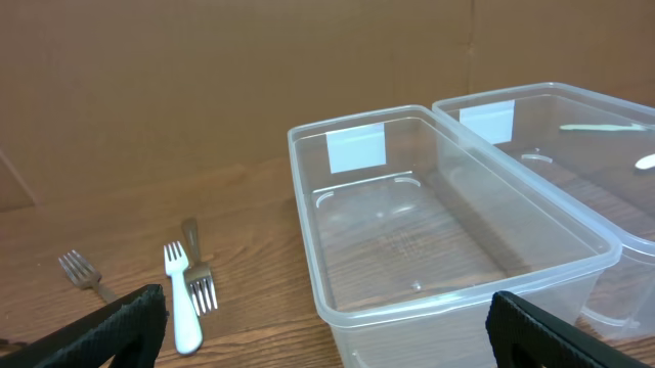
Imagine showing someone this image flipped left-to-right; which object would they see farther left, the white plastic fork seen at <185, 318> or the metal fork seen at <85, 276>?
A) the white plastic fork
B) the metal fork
A)
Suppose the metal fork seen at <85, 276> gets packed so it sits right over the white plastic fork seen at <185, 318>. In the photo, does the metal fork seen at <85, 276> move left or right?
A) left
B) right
B)
